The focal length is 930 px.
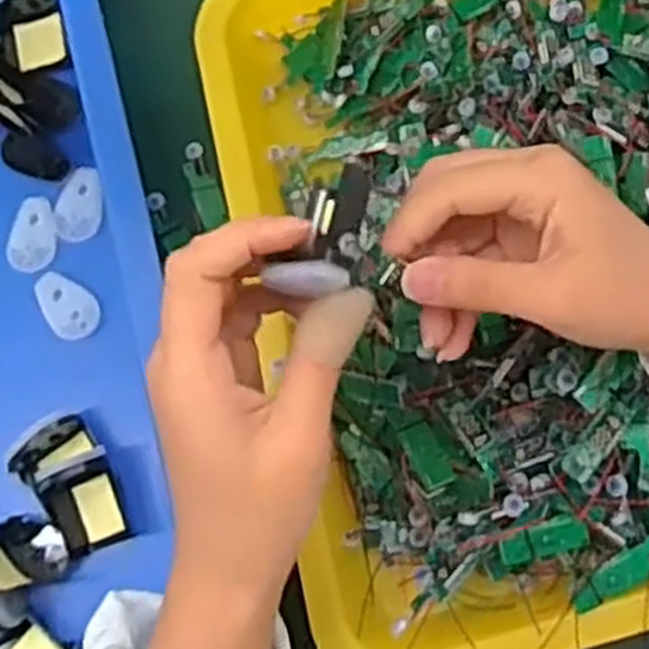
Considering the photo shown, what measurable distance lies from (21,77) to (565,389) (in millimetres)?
304

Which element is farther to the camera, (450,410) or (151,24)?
(151,24)

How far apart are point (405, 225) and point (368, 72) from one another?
0.15 m

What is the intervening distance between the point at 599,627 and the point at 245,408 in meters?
0.17

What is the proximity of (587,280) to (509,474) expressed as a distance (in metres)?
0.11

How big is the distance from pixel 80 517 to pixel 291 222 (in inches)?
8.15

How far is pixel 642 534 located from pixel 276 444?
159 millimetres

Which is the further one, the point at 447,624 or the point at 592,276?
the point at 447,624

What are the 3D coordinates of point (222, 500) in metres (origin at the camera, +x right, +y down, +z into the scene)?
(-0.029, 0.053, 0.309)

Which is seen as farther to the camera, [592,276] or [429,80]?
[429,80]

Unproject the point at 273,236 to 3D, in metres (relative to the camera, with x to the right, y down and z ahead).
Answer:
(-0.015, -0.028, 0.298)

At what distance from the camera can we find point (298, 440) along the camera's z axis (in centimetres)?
31.1

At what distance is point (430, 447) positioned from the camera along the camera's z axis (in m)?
0.38

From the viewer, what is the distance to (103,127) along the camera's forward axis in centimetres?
43.7

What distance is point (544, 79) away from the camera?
15.93 inches

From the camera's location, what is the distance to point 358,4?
1.457ft

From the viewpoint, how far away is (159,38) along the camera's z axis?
0.49 m

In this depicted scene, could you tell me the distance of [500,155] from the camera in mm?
316

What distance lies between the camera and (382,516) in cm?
41.9

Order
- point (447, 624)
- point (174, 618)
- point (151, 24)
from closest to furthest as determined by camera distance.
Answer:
point (174, 618), point (447, 624), point (151, 24)

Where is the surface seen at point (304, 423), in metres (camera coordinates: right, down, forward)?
(-0.005, 0.030, 0.311)

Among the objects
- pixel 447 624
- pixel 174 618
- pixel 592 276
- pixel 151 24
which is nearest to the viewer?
pixel 592 276

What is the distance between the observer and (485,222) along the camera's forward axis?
0.34m
